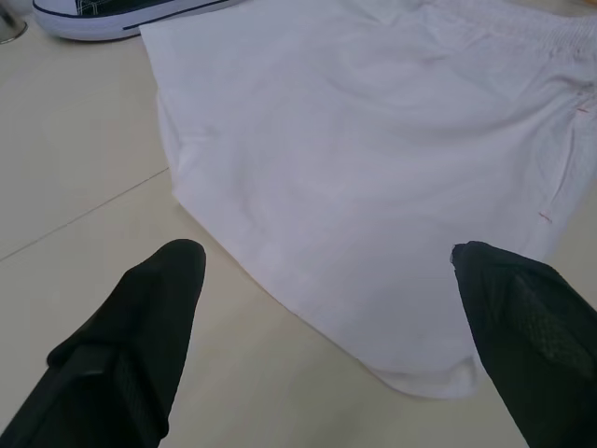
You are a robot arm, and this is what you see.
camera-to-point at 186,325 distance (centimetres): 8.5
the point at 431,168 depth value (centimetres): 27.4
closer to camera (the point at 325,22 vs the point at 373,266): point at 373,266
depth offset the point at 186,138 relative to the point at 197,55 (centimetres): -6.7
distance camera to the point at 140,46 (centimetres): 40.6
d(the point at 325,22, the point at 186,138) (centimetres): 21.1
